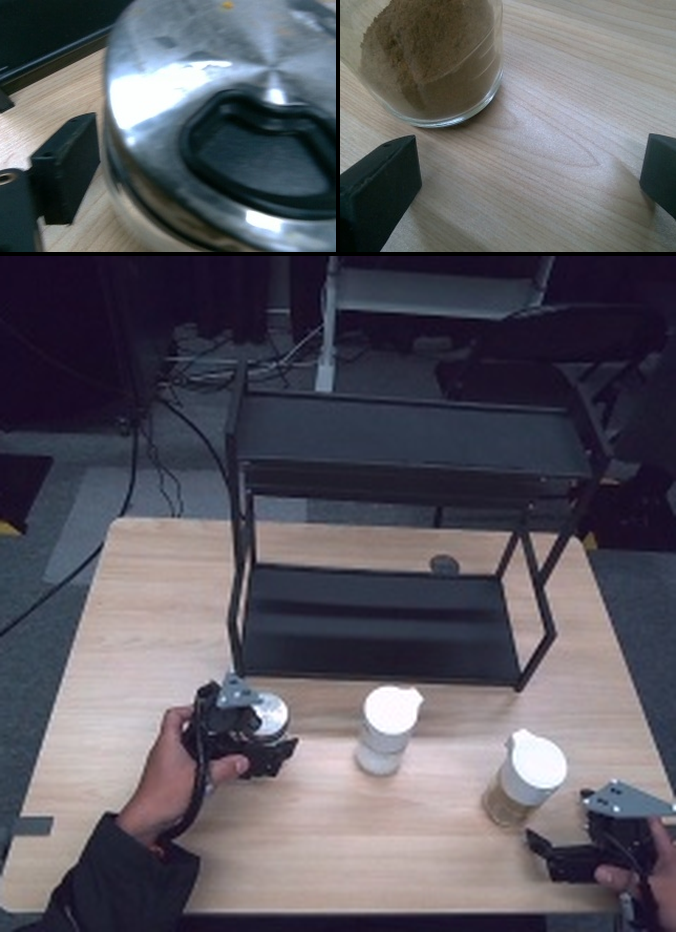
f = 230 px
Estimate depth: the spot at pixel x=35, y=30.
Roughly 15.6 centimetres
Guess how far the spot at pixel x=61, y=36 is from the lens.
Roughly 15.8 centimetres
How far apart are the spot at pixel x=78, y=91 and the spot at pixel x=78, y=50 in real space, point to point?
Roughly 3.2 centimetres
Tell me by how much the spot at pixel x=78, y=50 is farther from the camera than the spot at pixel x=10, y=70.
Roughly 2.3 centimetres
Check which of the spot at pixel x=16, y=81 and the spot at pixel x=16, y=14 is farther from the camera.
The spot at pixel x=16, y=14
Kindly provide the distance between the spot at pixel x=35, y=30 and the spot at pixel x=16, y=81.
Roughly 4.3 centimetres
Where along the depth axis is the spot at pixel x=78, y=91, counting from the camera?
Roughly 15.0 centimetres
